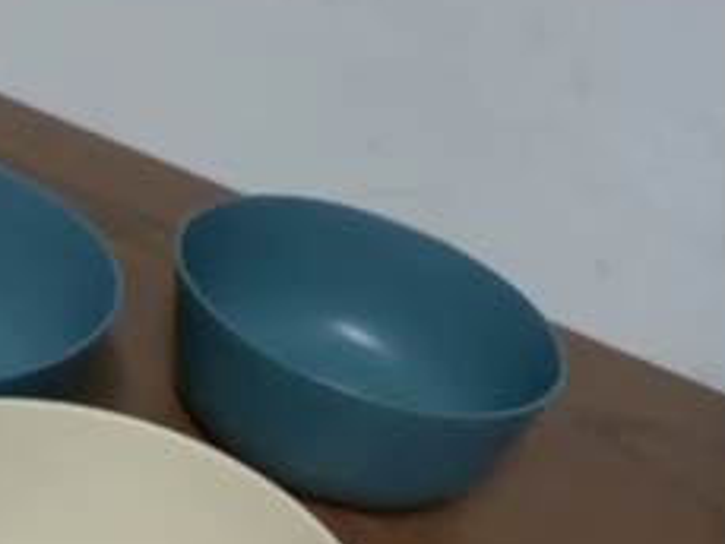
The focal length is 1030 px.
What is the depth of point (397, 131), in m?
0.605
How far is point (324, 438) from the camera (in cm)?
37.0
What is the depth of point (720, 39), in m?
0.537
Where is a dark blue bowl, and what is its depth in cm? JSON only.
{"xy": [368, 358], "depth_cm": 50.0}
